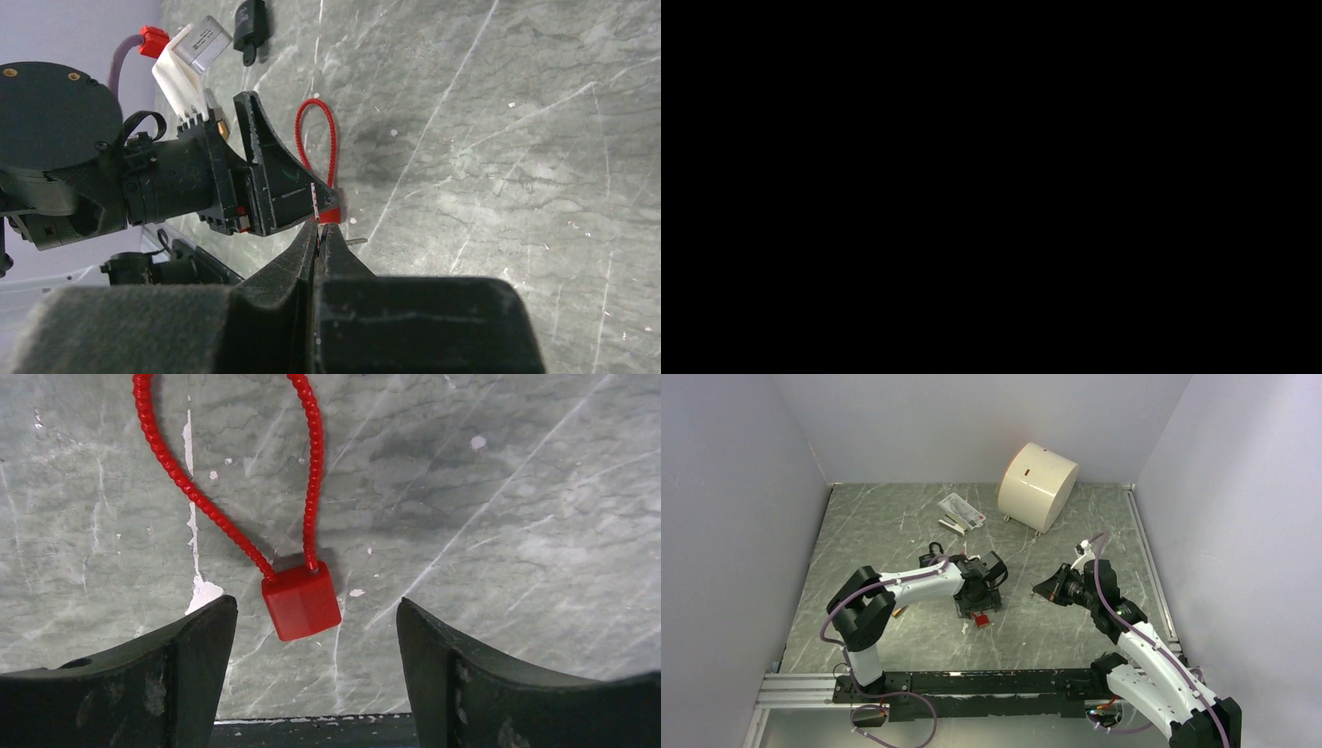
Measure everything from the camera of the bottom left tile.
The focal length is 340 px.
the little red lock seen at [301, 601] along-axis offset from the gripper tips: 6 mm
